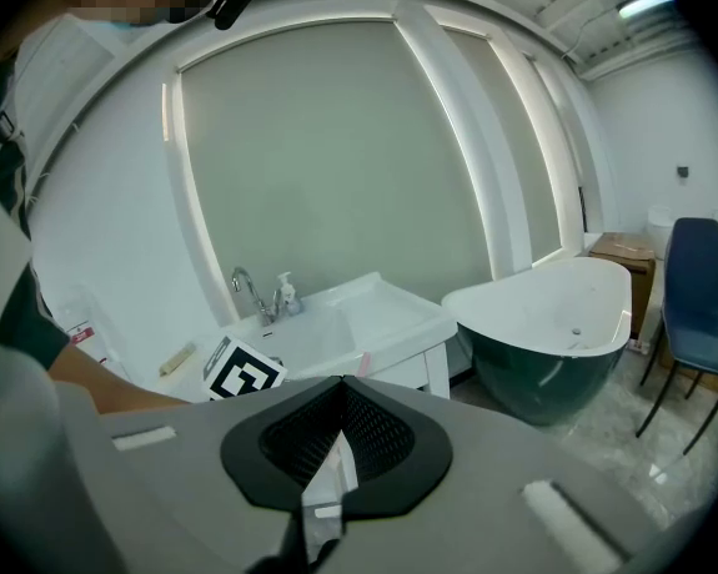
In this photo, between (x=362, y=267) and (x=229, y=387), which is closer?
(x=229, y=387)

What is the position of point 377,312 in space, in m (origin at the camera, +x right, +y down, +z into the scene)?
(0.056, 0.076, 0.558)

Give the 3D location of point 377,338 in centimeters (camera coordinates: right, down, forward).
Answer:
(4.2, 11.4, 40.7)

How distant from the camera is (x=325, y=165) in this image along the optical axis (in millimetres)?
828

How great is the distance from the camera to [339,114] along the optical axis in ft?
2.557

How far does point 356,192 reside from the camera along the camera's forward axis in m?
0.885

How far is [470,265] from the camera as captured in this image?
1093 millimetres

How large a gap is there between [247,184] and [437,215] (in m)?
1.016

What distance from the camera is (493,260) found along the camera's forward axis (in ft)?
3.569

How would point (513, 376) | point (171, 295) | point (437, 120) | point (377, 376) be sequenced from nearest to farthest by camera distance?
point (377, 376)
point (513, 376)
point (171, 295)
point (437, 120)

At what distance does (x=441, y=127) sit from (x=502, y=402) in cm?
144.0

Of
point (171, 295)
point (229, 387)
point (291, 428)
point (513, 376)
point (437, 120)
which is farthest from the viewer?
point (437, 120)

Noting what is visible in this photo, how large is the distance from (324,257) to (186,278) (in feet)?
2.172

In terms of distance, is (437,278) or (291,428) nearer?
(291,428)

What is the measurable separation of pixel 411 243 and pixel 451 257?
27.6 centimetres

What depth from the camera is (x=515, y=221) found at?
2.966 ft

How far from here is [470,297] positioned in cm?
85.4

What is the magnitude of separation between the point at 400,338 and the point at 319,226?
716 millimetres

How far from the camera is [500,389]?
52.6 cm

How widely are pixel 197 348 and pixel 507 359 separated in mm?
1171

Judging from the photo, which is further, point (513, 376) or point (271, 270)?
point (271, 270)

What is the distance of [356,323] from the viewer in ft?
1.765

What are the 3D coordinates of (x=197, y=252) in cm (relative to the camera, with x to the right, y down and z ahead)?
(-76.0, -16.4, 71.1)
